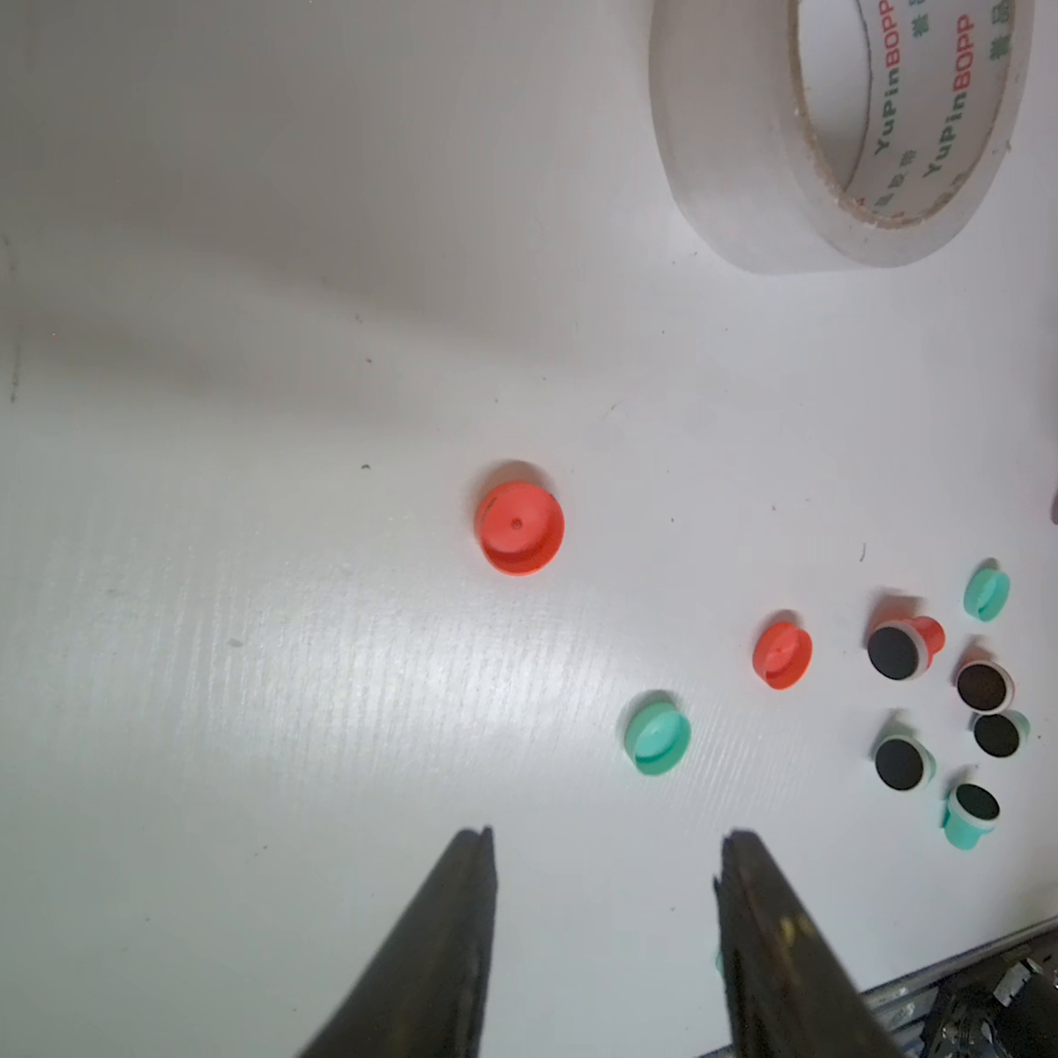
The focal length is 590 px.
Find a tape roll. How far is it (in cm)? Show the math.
Position in the image: (763, 210)
Endpoints: (656, 137), (1011, 137)
Apparent span = 1011 - 656 = 355 px
Actual span ≈ 10.1 cm
Depth = focal length · actual span / apparent span = 590 · 10.1 / 355 = 16.8 cm
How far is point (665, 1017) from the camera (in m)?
0.29
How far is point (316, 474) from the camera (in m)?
0.15
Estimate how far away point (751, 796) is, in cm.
27.1
